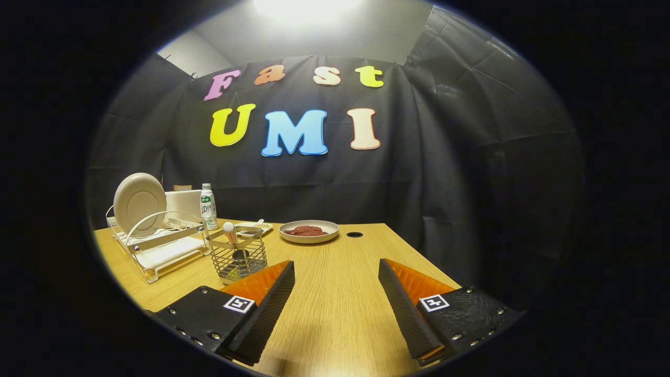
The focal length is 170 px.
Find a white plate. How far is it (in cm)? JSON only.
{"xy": [328, 226], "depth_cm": 61.3}
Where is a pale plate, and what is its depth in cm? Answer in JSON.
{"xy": [266, 226], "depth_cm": 59.5}
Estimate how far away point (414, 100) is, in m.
0.86
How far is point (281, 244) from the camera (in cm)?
44.6
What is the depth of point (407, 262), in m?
0.32
